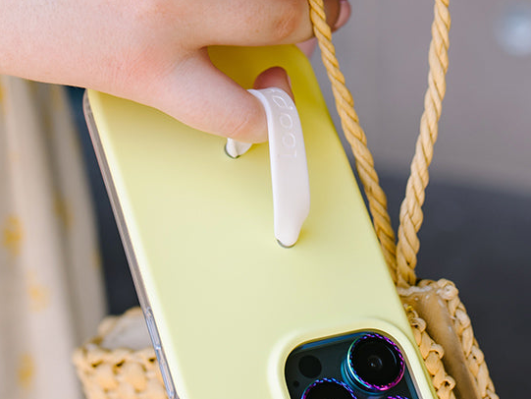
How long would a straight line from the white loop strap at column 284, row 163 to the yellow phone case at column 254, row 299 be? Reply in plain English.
It comes to 4.3 cm.

